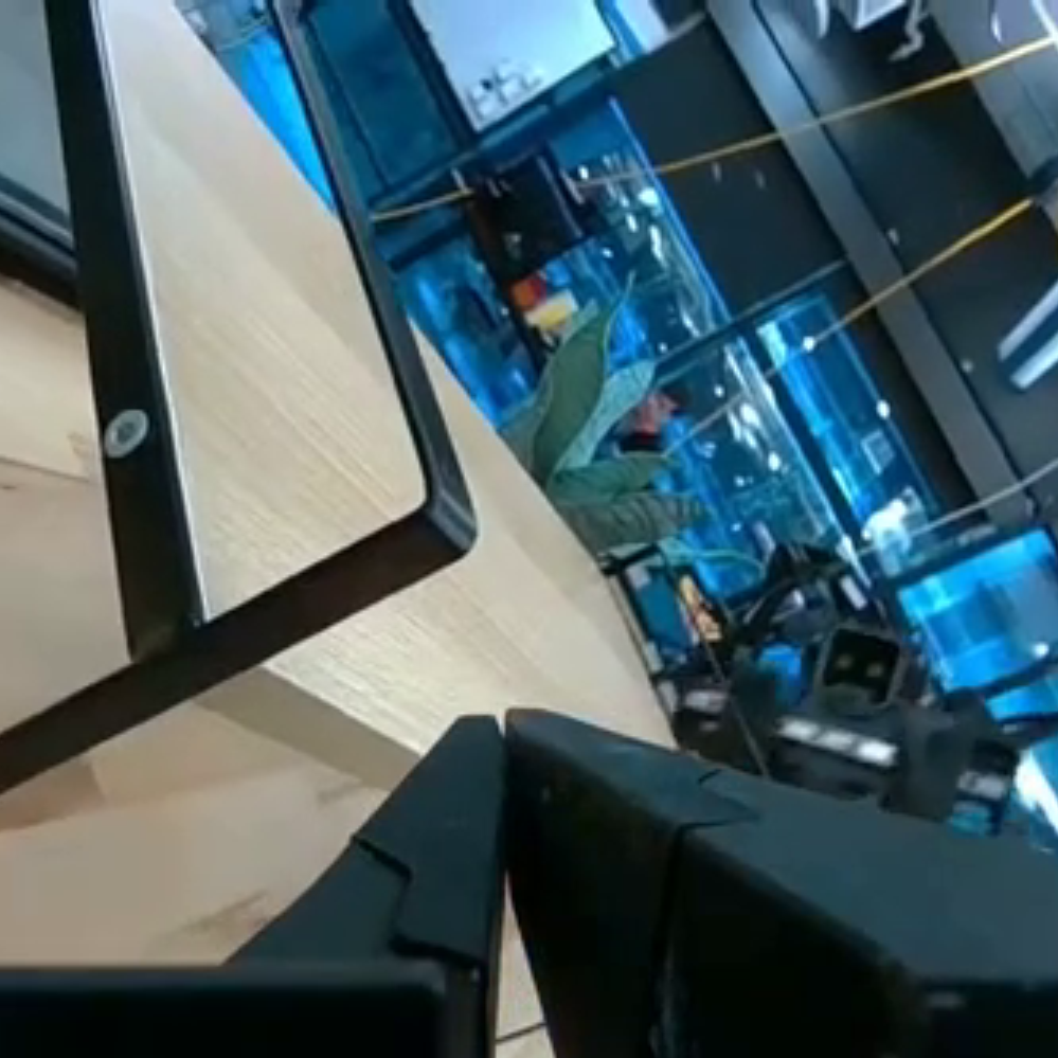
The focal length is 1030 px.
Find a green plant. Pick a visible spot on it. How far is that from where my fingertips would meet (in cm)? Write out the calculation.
Where the fingertips would meet: pixel (499, 762), depth ≈ 11.0 cm
Green plant: pixel (608, 503), depth ≈ 54.6 cm
Forward = object depth − fingertip depth = 54.6 − 11.0 = 43.6 cm
Right of the fingertips ≈ 9.8 cm
Down from the fingertips ≈ -6.1 cm
Straight-line distance = √(forward² + right² + down²) = √(43.6² + 9.8² + (-6.1)²) = 45.1 cm
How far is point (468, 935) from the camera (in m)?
0.061
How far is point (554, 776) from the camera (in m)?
0.084
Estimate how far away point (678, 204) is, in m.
4.381
